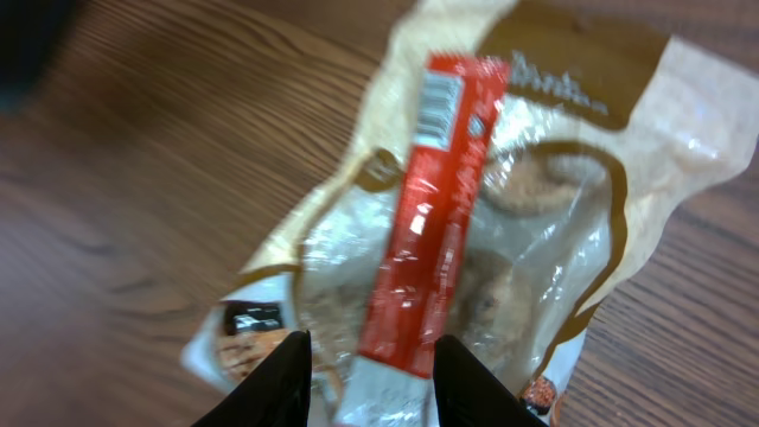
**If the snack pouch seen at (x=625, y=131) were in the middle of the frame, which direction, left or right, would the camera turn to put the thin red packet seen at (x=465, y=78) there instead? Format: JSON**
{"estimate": "left"}

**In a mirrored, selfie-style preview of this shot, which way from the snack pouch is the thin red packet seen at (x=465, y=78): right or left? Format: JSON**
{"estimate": "right"}

